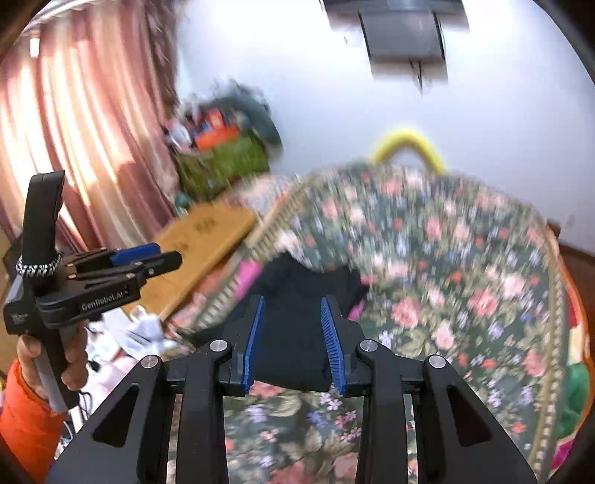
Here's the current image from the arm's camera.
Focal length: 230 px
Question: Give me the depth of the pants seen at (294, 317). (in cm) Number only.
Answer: 33.8

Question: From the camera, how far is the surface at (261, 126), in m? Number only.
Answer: 1.375

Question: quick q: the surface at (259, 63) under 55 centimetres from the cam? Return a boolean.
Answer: false

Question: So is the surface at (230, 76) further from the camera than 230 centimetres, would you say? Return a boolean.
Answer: false

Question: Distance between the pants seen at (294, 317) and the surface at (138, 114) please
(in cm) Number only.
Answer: 179.5

